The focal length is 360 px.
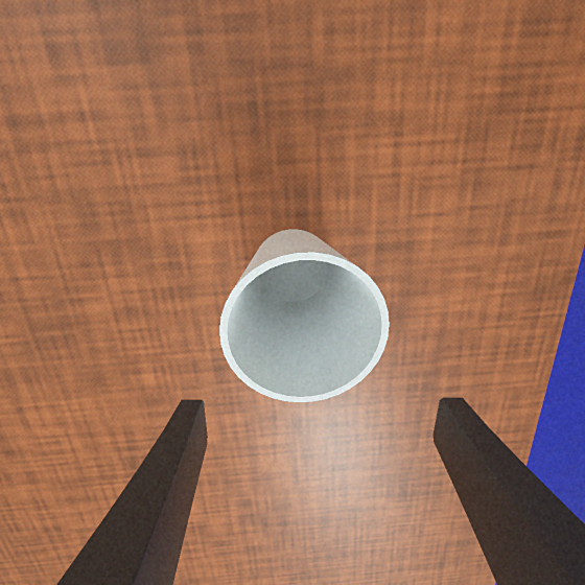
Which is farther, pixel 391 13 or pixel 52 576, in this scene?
pixel 52 576

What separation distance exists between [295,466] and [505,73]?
0.298 meters

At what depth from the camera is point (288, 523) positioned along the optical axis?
0.321 m

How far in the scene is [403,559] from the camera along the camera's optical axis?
0.350m

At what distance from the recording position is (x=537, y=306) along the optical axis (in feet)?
0.824

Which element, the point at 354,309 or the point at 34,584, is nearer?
the point at 354,309

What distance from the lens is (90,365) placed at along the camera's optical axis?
0.813 feet

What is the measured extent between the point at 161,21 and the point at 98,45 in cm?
3.3

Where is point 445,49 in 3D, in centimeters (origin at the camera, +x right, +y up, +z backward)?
(7.9, 12.6, -18.9)

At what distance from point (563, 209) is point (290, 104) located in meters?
0.178

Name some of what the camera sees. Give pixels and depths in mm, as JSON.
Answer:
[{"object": "cup", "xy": [303, 321], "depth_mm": 214}]

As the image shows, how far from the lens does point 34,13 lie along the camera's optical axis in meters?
0.173

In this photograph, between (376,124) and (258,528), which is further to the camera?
(258,528)

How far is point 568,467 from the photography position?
1.670 m

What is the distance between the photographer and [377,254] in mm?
230

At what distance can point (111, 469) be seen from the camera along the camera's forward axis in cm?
28.5

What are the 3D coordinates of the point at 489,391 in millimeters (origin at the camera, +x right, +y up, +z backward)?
(150, -75, -277)

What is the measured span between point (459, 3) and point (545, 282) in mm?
174
